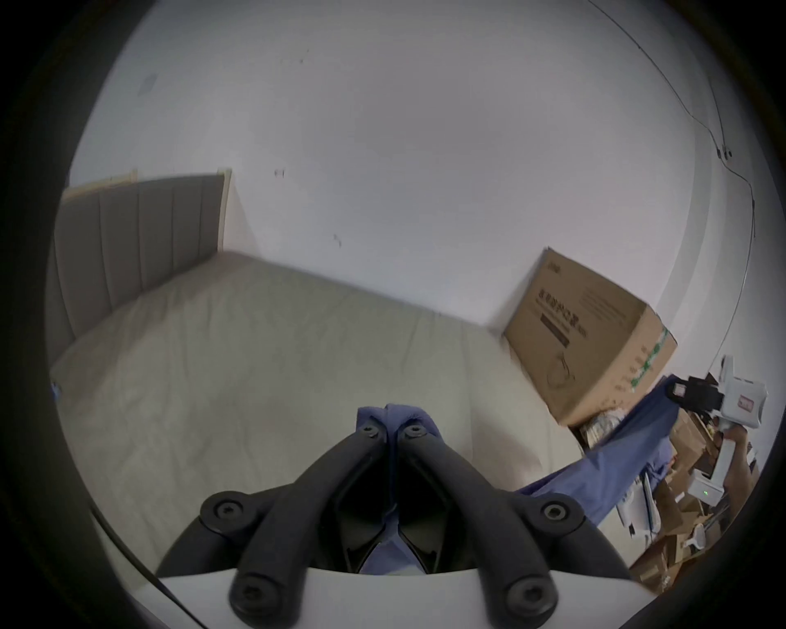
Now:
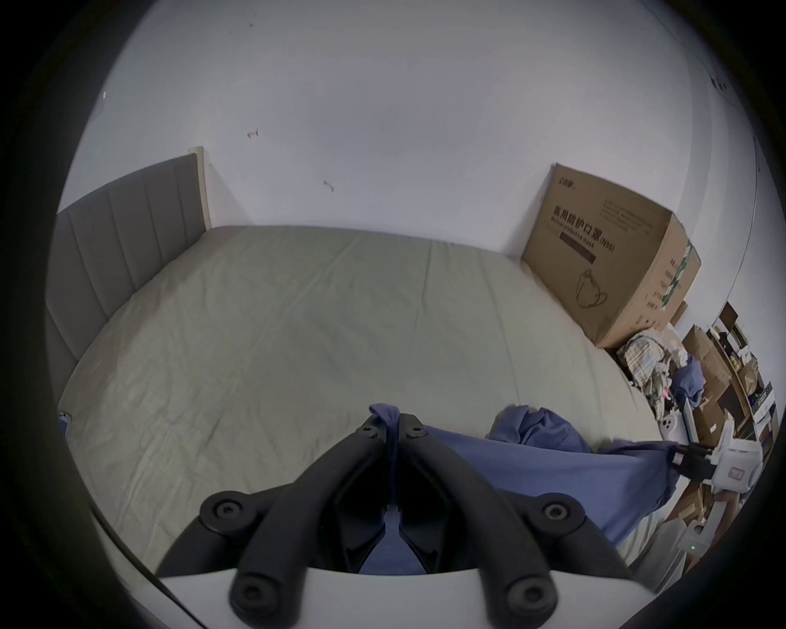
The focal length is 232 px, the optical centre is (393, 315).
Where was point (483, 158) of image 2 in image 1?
[481, 237]
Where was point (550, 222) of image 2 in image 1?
[534, 303]
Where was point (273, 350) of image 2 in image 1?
[265, 388]
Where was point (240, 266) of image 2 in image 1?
[245, 299]
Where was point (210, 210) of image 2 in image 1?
[225, 233]
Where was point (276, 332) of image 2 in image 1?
[270, 372]
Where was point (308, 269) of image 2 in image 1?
[306, 318]
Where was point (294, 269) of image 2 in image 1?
[293, 315]
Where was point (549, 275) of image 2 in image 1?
[526, 352]
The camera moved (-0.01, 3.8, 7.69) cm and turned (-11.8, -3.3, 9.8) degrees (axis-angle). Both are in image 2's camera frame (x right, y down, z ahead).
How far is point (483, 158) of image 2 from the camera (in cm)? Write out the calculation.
Same point in image 1: (481, 237)
Lens distortion: too large to triangulate
Depth by eye ~ 73.1 cm
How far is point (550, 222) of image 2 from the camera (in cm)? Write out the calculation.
Same point in image 1: (534, 303)
Lens distortion: too large to triangulate
Depth by eye ~ 79.7 cm
